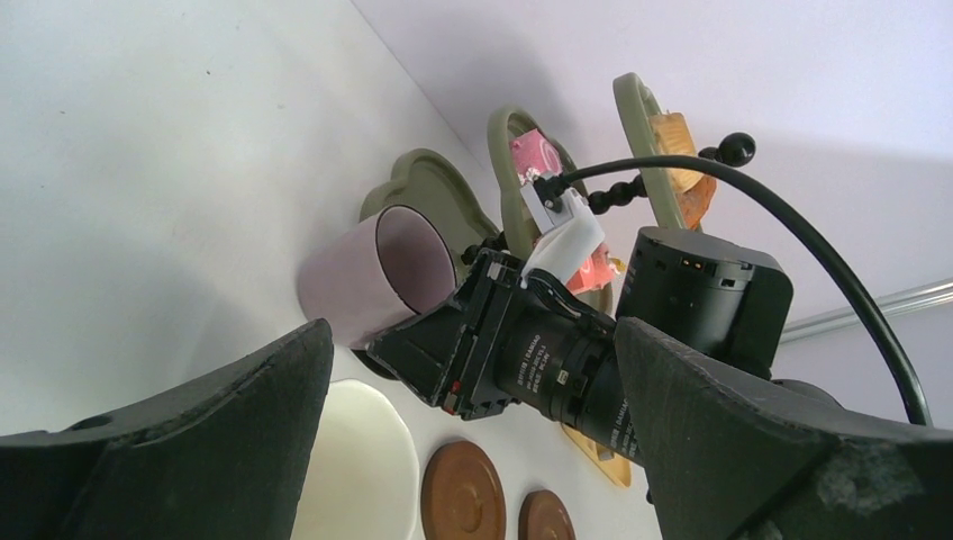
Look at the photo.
How far in front of the end effector tip, along its axis, is the brown disc located at (x=461, y=492), in m? Leave out the unit.
0.036

Which way should the end effector shift to line up with the brown disc located at (x=461, y=492), left or right?
left

